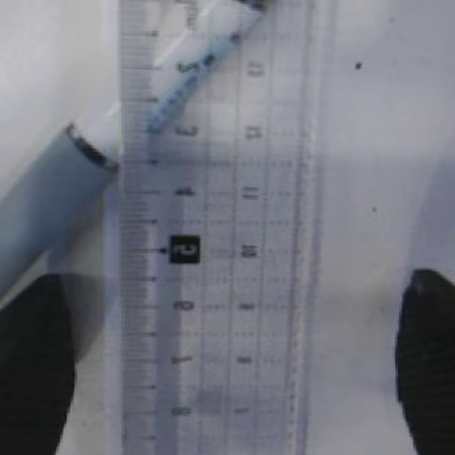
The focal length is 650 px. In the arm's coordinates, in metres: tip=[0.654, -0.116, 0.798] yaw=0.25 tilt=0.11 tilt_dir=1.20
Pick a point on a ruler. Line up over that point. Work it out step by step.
Ruler: at (220, 189)
Spot straight below the gripper: (233, 291)
Error right in the picture ≈ -0.003 m
Error up in the picture ≈ 0.022 m
Picture right, in the arm's axes = (cos(yaw), sin(yaw)) = (cos(0.25), sin(0.25)) = (0.969, 0.247)
Picture up, in the arm's axes = (-sin(yaw), cos(yaw)) = (-0.247, 0.969)
Move = error right * picture right + error up * picture up = -0.003 * (0.969, 0.247) + 0.022 * (-0.247, 0.969) = (-0.008, 0.021) m
New position = tip + move = (0.654, -0.116) + (-0.008, 0.021) = (0.646, -0.095) m
Length of the move = sqrt((-0.008)^2 + 0.021^2) = 0.022 m
Already lined up (within 0.02 m)? 0.022 >= 0.02, so no
